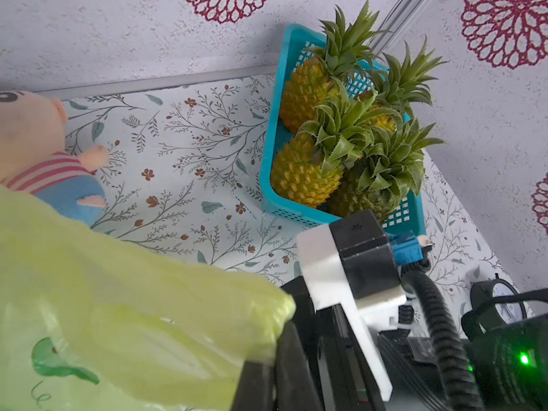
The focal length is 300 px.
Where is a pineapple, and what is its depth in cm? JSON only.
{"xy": [333, 138], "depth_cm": 35.8}
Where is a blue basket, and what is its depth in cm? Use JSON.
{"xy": [406, 218], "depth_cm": 46.2}
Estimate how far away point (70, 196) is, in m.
0.308
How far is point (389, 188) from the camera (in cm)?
38.8
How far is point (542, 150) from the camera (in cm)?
58.3
